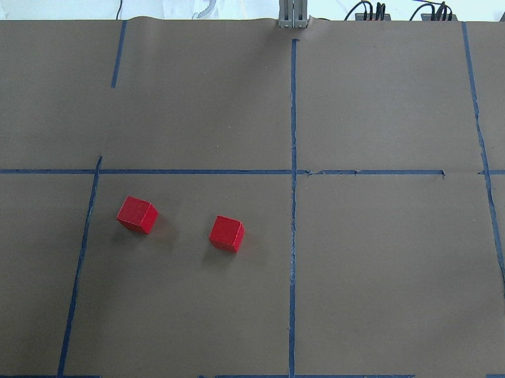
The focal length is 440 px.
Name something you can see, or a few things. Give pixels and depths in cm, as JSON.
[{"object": "aluminium frame post", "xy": [293, 14], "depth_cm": 99.3}]
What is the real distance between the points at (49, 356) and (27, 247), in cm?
21.5
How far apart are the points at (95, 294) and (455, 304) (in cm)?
66.3
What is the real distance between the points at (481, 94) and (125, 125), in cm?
78.4
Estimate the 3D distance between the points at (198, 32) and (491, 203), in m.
0.758
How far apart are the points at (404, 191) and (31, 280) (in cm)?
73.9
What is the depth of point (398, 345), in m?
0.782
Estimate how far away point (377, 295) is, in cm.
80.9
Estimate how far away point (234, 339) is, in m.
0.779
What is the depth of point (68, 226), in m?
0.853
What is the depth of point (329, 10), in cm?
119.2
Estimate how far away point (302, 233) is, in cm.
85.2
